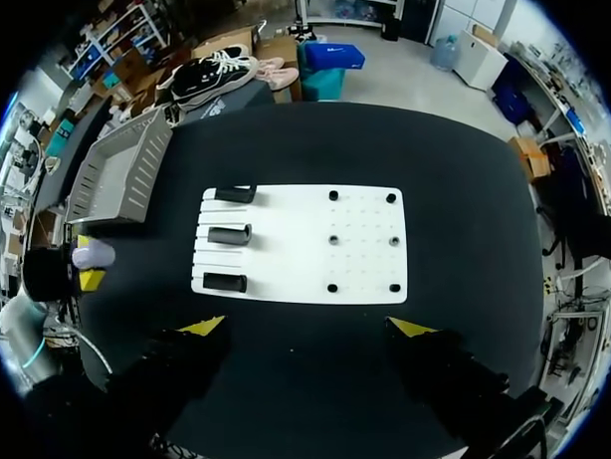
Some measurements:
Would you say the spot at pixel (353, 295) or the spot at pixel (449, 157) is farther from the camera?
spot at pixel (449, 157)
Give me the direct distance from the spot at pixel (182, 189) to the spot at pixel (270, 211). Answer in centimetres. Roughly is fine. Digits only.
18
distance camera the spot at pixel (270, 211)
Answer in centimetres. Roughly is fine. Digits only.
28
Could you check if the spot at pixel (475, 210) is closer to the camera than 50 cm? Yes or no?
Yes
